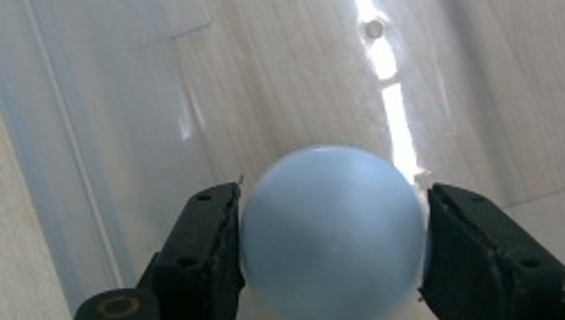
Q1. Please tell me the depth of the pale blue ball located at <334, 233> as seen from the camera.
A1. 8.8 cm

Q2. How distant is the pale blue ball located at <334, 233> from the spot at pixel <327, 122>?
A2. 8.6 cm

Q3. i need the depth for the spot at pixel <489, 91>
A3. 16.8 cm

Q4. How far back from the lens is the spot at pixel <305, 39>?
A4. 16.9 cm

